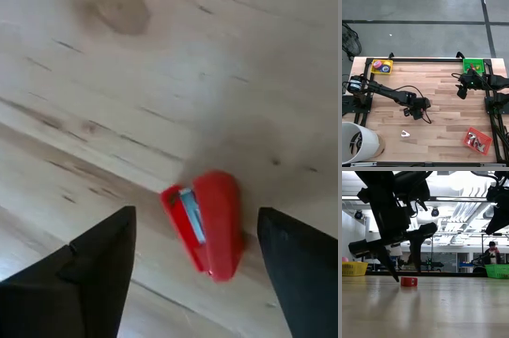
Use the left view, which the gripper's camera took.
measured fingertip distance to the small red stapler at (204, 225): 4 mm.
